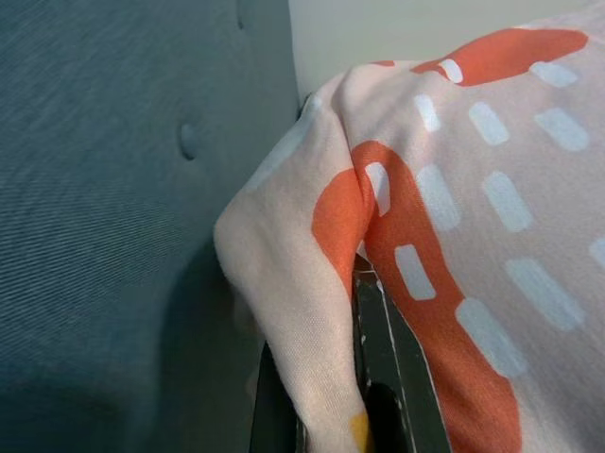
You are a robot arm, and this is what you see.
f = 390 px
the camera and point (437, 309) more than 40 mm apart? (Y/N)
Y
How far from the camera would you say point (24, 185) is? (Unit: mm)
125
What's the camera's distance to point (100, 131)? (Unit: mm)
163
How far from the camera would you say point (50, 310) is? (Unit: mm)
133
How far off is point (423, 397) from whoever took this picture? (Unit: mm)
66
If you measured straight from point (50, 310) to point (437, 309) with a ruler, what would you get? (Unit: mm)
128
